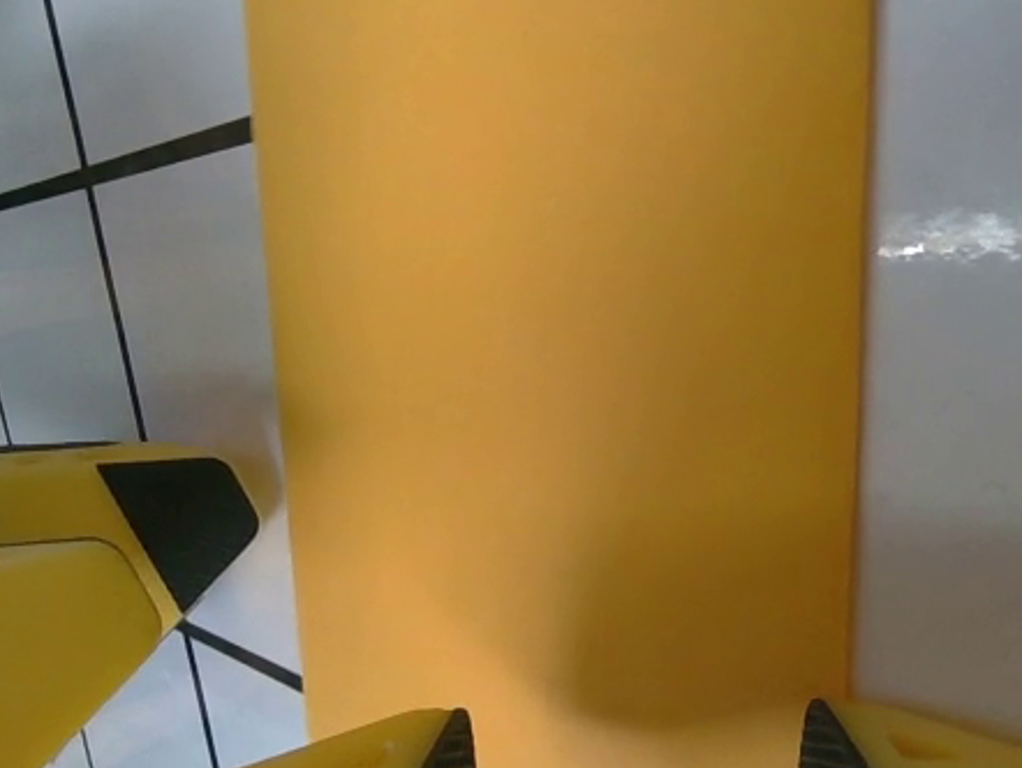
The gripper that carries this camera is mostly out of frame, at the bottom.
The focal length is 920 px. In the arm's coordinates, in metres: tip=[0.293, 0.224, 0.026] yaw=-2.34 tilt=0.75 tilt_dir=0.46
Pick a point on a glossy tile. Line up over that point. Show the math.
Glossy tile: pixel (31, 255)
Going straight down, the gripper lands at: (718, 697)
Offset right in the picture ≈ -0.199 m
Offset up in the picture ≈ 0.045 m
Picture right, in the arm's axes = (cos(yaw), sin(yaw)) = (cos(-2.34), sin(-2.34)) = (-0.696, -0.718)
Picture up, in the arm's axes = (-sin(yaw), cos(yaw)) = (0.718, -0.696)
Move = offset right × picture right + offset up × picture up = -0.199 × (-0.696, -0.718) + 0.045 × (0.718, -0.696) = (0.171, 0.112) m
Goal = tip + move = (0.293, 0.224) + (0.171, 0.112) = (0.464, 0.336) m
Length of the move = √(0.171² + 0.112²) = 0.204 m
Lined up before moving (within 0.02 m)? 0.204 ≥ 0.02, so no
